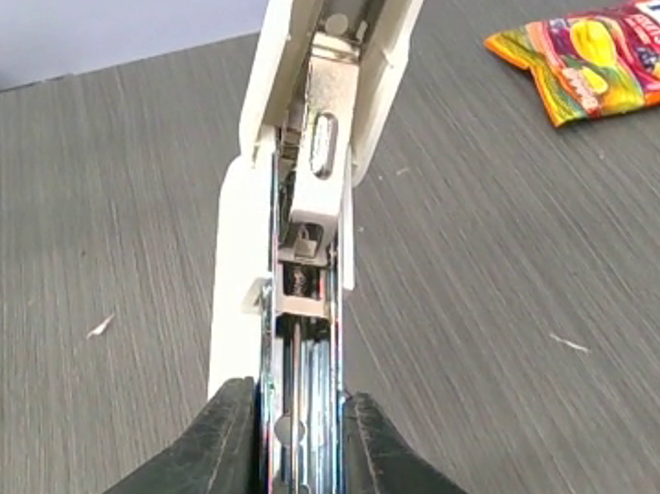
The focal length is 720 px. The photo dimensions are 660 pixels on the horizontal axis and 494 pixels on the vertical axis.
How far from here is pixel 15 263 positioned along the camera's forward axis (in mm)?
510

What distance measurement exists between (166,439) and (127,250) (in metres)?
0.162

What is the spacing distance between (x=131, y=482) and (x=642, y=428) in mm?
356

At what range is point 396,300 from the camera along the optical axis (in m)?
0.457

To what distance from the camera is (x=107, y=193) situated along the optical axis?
0.555 m

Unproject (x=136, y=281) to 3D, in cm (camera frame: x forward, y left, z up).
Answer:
(48.7, 13.2, -2.4)

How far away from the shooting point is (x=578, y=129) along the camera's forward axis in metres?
0.560

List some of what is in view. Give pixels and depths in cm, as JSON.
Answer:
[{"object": "open metal magazine", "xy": [306, 408], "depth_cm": 13.5}, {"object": "cover", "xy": [346, 4], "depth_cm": 15.1}]

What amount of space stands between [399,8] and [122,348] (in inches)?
13.80

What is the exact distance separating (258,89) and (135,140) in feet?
1.533

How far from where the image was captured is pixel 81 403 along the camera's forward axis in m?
0.421

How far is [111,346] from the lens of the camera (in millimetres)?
450

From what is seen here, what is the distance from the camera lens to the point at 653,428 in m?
0.380

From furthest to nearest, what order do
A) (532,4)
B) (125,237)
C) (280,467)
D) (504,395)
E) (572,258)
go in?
(532,4), (125,237), (572,258), (504,395), (280,467)

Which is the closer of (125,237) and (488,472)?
(488,472)

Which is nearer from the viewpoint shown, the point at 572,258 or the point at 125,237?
the point at 572,258

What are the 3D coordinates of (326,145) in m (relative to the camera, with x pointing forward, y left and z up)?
(0.150, 0.001, 0.020)

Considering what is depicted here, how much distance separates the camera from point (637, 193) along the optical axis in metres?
0.506
